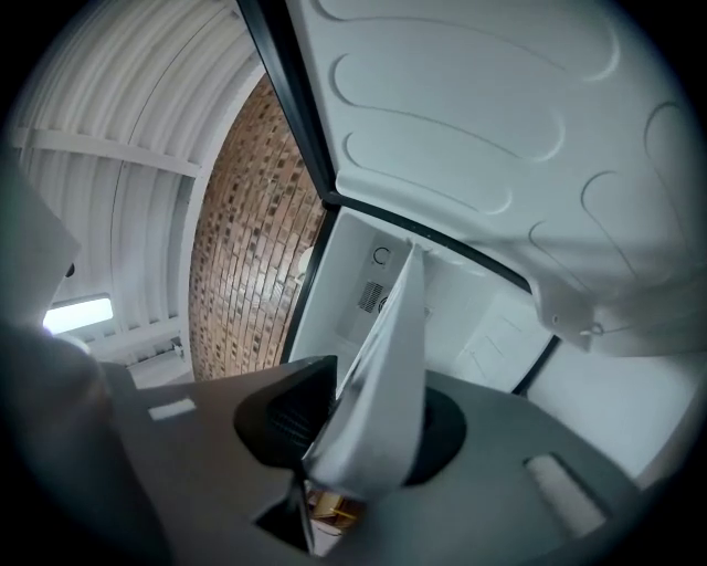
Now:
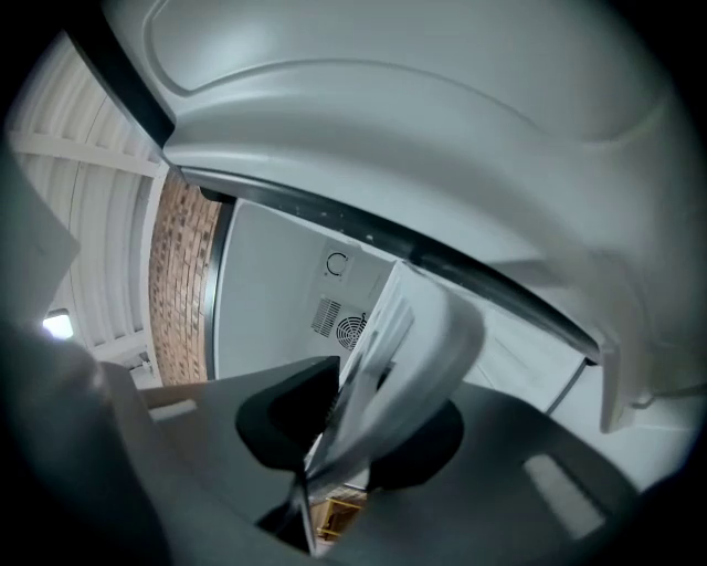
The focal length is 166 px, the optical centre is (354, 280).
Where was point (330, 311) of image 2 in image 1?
[374, 291]
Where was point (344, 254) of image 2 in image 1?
[387, 248]
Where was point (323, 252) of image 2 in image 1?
[371, 246]
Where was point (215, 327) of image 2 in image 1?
[310, 291]
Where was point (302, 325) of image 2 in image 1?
[350, 303]
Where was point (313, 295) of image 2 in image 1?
[361, 279]
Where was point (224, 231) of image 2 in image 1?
[329, 228]
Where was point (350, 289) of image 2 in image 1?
[391, 274]
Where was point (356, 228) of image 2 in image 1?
[424, 232]
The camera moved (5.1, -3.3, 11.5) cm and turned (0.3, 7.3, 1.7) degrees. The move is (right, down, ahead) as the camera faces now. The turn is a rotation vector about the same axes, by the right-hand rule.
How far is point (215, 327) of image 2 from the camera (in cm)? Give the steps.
In image 1: (310, 291)
Lens distortion: too large to triangulate
Depth ≈ 15.8 cm
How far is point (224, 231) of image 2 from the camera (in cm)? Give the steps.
In image 1: (329, 228)
Lens distortion: too large to triangulate
Depth ≈ 13.4 cm
